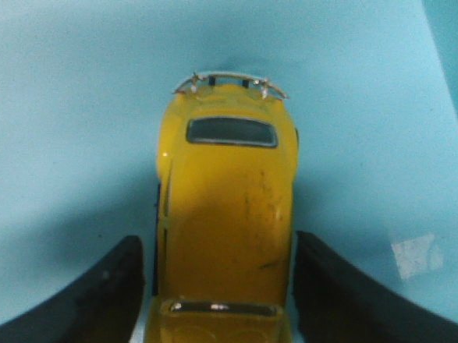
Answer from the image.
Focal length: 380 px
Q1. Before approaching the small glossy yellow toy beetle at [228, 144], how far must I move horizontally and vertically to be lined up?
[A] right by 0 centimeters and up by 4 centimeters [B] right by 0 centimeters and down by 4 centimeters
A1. [A]

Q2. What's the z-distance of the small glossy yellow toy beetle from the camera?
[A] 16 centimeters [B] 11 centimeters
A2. [B]

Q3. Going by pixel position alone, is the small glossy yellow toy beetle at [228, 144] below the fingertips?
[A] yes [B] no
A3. [B]

